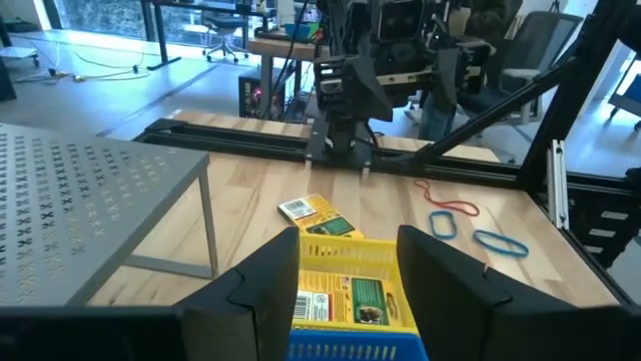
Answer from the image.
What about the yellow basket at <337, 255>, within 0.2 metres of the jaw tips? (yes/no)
No.

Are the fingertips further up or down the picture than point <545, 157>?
Down.

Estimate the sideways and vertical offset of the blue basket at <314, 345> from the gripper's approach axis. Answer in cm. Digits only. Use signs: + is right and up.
-1.7, -15.6

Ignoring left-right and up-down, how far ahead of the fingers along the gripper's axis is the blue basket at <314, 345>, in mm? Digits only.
103

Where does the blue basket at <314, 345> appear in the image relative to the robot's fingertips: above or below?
Below.

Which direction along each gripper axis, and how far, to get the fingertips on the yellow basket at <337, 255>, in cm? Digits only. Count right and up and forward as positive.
0.5, -14.5, 22.0

